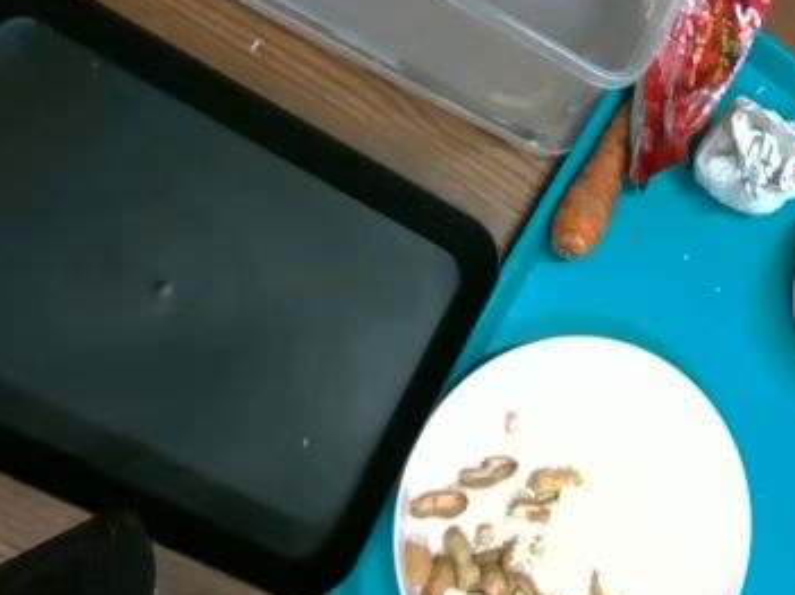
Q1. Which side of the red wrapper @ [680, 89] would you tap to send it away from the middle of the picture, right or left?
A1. left

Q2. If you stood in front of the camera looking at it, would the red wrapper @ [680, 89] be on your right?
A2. no

